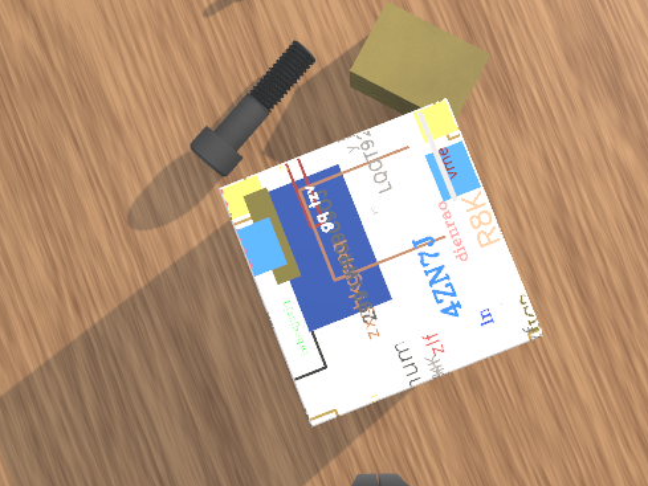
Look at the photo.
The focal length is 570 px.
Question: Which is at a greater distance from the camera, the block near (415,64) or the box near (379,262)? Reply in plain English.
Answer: When the block near (415,64) and the box near (379,262) are compared by camera distance, the farther is the block.

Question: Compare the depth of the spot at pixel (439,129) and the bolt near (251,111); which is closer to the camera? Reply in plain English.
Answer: Measured from the camera, the closer of the spot at pixel (439,129) and the bolt near (251,111) is the spot at pixel (439,129).

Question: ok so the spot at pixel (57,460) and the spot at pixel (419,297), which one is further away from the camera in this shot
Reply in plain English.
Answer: Comparing the spot at pixel (419,297) and the spot at pixel (57,460), the more distant object is the spot at pixel (57,460).

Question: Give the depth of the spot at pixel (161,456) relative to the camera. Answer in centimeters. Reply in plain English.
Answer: Measured from the camera, the spot at pixel (161,456) is 31 centimetres away.

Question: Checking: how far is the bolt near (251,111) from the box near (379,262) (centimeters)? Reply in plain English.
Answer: The direct distance between the bolt near (251,111) and the box near (379,262) works out to 11 centimetres.

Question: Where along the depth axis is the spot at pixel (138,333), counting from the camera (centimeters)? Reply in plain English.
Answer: The spot at pixel (138,333) has a depth from the camera of 31 centimetres.

